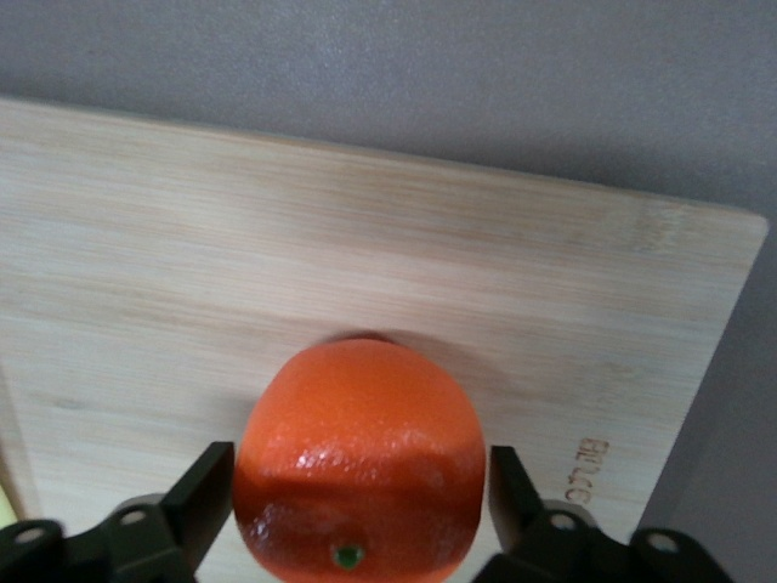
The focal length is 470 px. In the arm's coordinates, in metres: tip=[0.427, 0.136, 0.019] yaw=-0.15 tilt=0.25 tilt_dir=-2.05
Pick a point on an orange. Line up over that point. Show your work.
Orange: at (359, 473)
Spot straight below the gripper: (367, 452)
Error right in the image ≈ 0.006 m
Error up in the image ≈ 0.033 m, after correcting for the viewing angle (in raw pixels, the point is below the landing spot)
Image right, in the arm's axes = (cos(yaw), sin(yaw)) = (cos(-0.15), sin(-0.15)) = (0.989, -0.149)
Image up, in the arm's axes = (-sin(yaw), cos(yaw)) = (0.149, 0.989)
Move = error right · image right + error up · image up = 0.006 · (0.989, -0.149) + 0.033 · (0.149, 0.989) = (0.011, 0.032) m
Target = tip + move = (0.427, 0.136) + (0.011, 0.032) = (0.438, 0.168) m
Length of the move = √(0.011² + 0.032²) = 0.034 m
Lined up to begin with (within 0.02 m)? 0.034 ≥ 0.02, so no
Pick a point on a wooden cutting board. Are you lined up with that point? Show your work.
Wooden cutting board: at (176, 258)
Spot straight below the gripper: (367, 452)
Error right in the image ≈ -0.060 m
Error up in the image ≈ 0.075 m
Image right, in the arm's axes = (cos(yaw), sin(yaw)) = (cos(-0.15), sin(-0.15)) = (0.989, -0.149)
Image up, in the arm's axes = (-sin(yaw), cos(yaw)) = (0.149, 0.989)
Move = error right · image right + error up · image up = -0.060 · (0.989, -0.149) + 0.075 · (0.149, 0.989) = (-0.048, 0.083) m
Target = tip + move = (0.427, 0.136) + (-0.048, 0.083) = (0.379, 0.219) m
Length of the move = √((-0.048)² + 0.083²) = 0.096 m
Lined up (within 0.02 m)? 0.096 ≥ 0.02, so no
